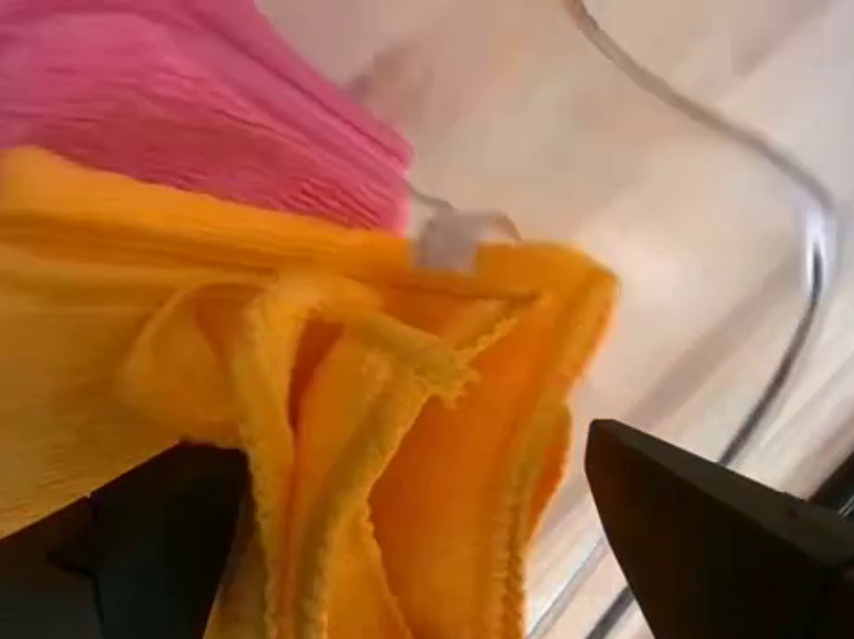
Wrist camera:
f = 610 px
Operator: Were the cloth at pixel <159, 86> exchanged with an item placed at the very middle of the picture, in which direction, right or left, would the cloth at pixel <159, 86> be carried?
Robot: Right.
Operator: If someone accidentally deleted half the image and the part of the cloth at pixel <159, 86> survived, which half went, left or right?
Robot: Right.
